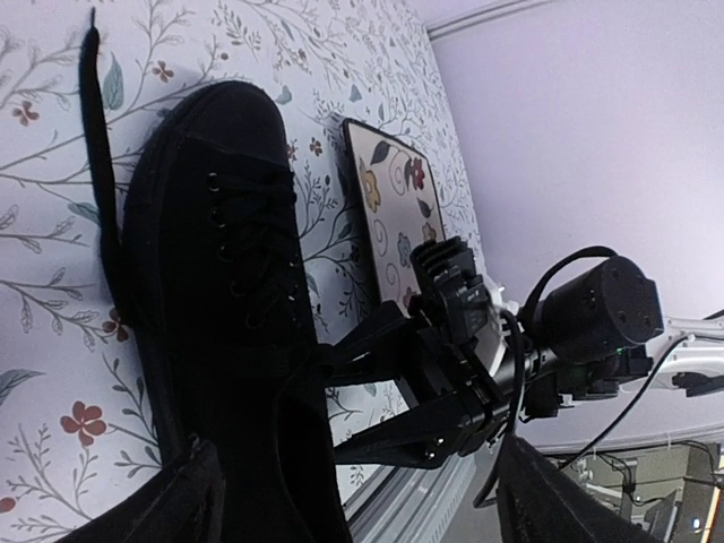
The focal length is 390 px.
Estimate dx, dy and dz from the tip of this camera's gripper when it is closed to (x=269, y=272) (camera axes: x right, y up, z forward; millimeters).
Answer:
(-38, 49, 67)

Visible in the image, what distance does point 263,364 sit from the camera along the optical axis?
0.146 meters

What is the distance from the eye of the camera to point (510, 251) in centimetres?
77.7

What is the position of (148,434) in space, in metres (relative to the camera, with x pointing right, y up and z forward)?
(-0.095, -0.076, 0.146)

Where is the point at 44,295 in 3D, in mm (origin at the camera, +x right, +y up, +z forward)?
(-124, -12, 118)

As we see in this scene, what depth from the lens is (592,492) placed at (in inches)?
40.60

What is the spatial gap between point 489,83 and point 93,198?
834 millimetres

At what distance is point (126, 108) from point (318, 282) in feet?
0.567

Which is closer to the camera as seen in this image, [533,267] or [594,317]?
[594,317]

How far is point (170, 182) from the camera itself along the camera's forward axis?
14.3cm

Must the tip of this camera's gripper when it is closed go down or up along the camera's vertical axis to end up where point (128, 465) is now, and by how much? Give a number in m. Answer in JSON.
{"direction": "down", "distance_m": 0.035}

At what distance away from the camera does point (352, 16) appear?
41.8 centimetres

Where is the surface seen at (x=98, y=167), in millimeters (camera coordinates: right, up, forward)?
(-118, 45, 145)

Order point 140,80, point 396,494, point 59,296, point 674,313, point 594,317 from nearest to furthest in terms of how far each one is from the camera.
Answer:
point 59,296
point 140,80
point 594,317
point 396,494
point 674,313

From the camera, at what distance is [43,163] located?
12.1 cm

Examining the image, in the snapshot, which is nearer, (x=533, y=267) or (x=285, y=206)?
(x=285, y=206)

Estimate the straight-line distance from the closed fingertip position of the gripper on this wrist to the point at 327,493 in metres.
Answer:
0.072

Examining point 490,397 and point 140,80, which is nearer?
point 140,80

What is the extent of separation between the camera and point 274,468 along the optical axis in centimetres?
13.9

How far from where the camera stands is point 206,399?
13.5cm

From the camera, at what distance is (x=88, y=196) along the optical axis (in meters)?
0.140

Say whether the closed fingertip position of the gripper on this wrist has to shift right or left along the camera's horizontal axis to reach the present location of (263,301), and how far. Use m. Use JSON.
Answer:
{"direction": "left", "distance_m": 0.039}

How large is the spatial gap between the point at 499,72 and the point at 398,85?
39.0cm

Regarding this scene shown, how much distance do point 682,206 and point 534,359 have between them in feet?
2.172

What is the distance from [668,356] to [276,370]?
33.2 centimetres

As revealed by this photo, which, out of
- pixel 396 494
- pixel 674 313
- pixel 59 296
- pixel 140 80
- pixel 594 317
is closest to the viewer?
pixel 59 296

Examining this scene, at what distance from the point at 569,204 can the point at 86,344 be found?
80.8cm
